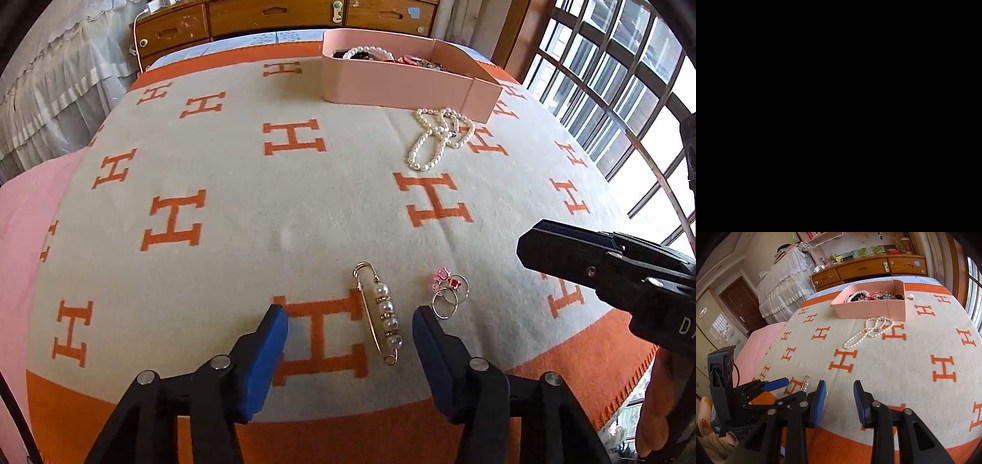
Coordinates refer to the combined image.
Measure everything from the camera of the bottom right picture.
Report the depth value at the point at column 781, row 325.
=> That's 0.846 metres.
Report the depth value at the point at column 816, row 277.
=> That's 0.942 metres.
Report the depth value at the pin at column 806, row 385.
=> That's 0.191 metres.
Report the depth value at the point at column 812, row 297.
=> That's 0.528 metres.
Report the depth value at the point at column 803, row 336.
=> That's 0.301 metres.
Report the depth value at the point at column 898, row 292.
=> That's 0.232 metres.
